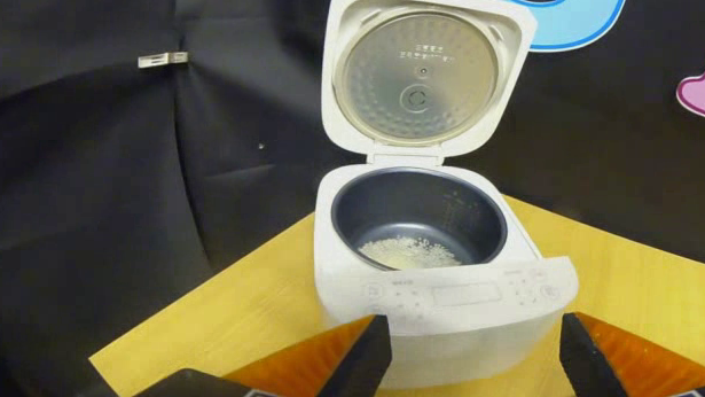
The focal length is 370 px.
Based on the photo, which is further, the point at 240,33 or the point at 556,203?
the point at 240,33

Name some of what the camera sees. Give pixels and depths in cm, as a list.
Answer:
- rice cooker (432, 287): 28.4 cm

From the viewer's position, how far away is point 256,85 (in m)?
0.738

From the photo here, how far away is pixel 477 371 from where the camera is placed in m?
0.340

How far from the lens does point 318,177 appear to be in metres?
0.886

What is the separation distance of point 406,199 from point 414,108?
5.80 inches

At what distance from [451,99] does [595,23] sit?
0.738 feet

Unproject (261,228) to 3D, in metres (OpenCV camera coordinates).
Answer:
(-0.239, 0.090, 0.934)

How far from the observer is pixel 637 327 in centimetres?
39.3

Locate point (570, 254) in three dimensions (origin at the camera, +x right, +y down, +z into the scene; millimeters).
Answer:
(358, 117, 535)

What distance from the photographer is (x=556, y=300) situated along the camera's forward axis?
0.860 ft

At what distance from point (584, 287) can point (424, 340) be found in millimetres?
373

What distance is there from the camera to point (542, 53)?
40.9cm

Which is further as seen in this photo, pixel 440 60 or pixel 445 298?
pixel 440 60

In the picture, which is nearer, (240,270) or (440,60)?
(440,60)

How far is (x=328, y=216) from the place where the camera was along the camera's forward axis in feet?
1.390

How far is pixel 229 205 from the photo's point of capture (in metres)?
0.876

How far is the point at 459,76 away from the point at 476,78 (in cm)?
2.4
